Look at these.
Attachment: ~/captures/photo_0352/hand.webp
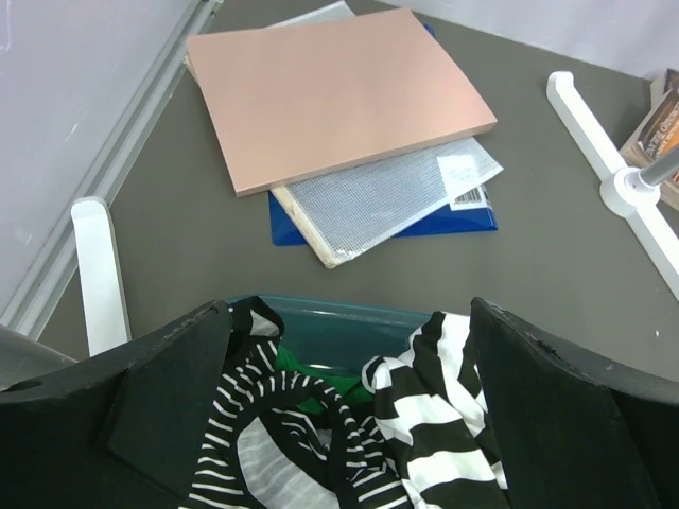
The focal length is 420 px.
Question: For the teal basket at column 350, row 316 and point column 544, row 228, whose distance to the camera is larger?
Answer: Point column 544, row 228.

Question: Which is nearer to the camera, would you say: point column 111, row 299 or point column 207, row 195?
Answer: Point column 111, row 299.

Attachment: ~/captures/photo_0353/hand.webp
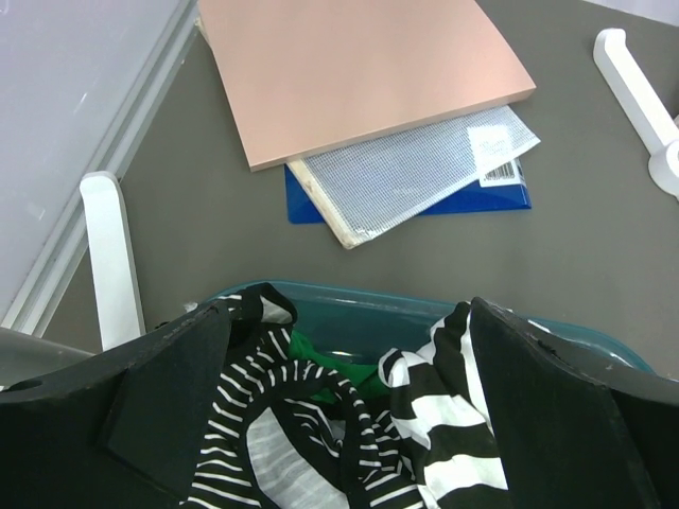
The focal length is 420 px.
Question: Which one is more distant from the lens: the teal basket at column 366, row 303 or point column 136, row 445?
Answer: The teal basket at column 366, row 303.

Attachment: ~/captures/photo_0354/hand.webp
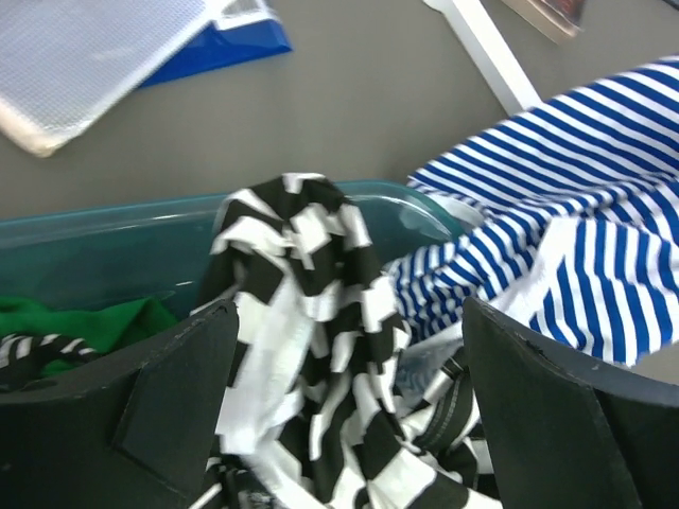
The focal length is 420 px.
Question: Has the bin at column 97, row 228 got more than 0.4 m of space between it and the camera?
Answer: Nope.

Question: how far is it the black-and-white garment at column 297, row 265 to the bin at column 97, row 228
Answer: 0.098 m.

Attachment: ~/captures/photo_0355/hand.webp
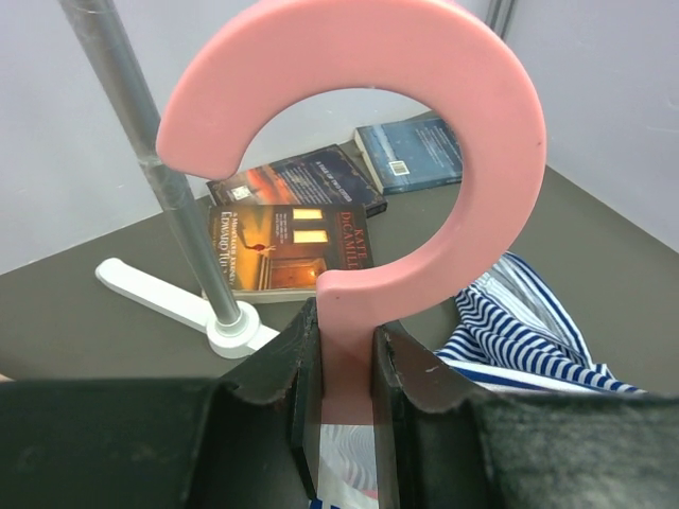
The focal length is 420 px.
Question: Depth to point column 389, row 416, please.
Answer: 0.071 m.

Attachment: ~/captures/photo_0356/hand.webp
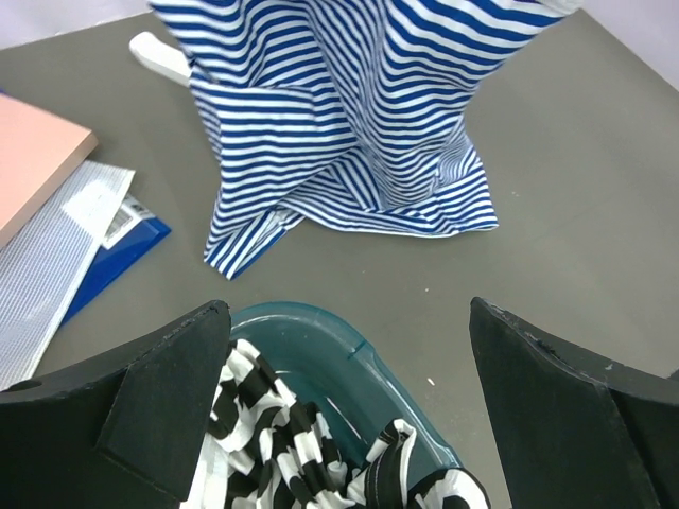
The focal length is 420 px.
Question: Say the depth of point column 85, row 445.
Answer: 0.069 m.

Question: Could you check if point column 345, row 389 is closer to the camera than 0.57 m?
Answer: Yep.

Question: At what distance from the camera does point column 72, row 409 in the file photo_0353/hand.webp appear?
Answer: 0.067 m.

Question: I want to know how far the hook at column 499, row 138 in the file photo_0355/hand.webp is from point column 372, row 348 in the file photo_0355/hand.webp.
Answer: 0.065 m.

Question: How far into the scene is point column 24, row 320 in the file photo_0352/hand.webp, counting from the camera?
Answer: 0.384 m.

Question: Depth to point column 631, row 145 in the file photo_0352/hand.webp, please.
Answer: 0.500 m.

